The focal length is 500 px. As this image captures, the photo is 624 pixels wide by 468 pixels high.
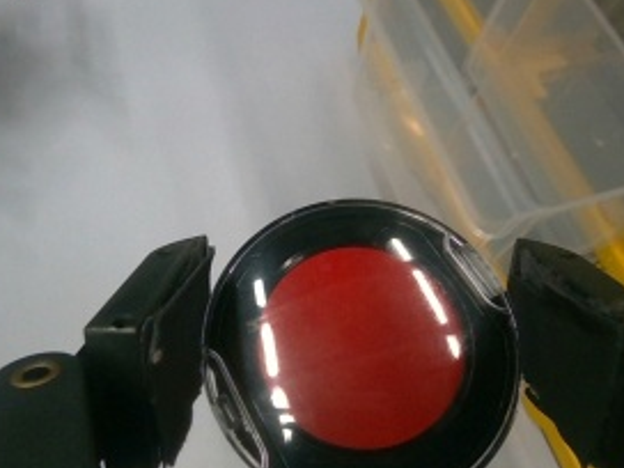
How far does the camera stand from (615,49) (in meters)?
0.18

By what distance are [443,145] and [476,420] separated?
11.45 inches

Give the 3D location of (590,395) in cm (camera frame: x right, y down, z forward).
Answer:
(4.0, 2.3, 7.1)

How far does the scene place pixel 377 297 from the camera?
3.26 inches

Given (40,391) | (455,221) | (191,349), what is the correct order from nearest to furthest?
(40,391)
(191,349)
(455,221)

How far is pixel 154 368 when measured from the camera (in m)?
0.07

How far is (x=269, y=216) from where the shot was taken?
1.145ft

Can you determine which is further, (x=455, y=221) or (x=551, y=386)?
(x=455, y=221)

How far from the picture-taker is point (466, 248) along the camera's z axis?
87mm

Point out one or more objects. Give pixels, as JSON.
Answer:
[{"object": "clear drawer", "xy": [558, 97]}]

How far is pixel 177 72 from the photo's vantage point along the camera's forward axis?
0.40 meters

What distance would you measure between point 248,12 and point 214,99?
103 millimetres

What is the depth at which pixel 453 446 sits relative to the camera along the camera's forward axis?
0.235 feet

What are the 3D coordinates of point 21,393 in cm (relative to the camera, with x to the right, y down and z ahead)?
(-3.6, 2.0, 6.1)

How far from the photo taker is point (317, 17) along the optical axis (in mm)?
446

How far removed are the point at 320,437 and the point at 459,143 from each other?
0.927ft

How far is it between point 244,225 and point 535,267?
27.0 cm
